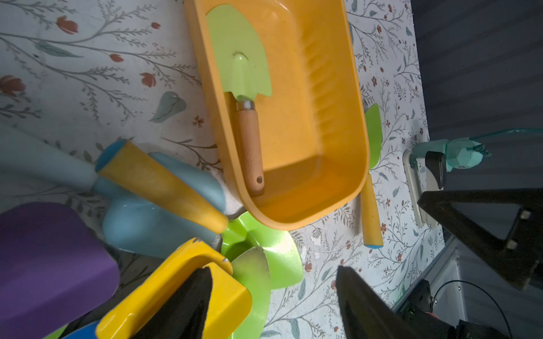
Tell me which way, left or right, the TCP should go for the yellow toy at 227,301.
For the yellow toy at 227,301, it's left.
how much further does the gripper need to advance to be level with the yellow toy at 227,301
(Unit: m) No need to be exact.
About 0.04 m.
